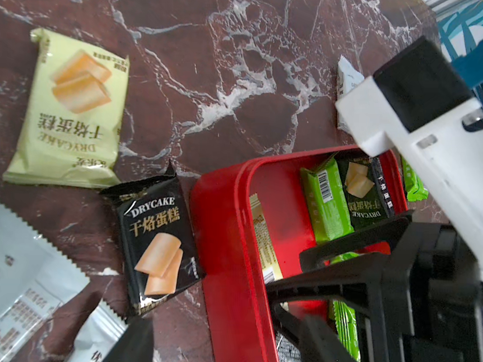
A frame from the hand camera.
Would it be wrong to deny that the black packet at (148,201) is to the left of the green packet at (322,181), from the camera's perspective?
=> yes
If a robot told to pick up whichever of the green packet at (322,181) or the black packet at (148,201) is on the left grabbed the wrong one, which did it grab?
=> the green packet
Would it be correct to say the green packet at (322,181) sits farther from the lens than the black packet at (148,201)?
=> yes
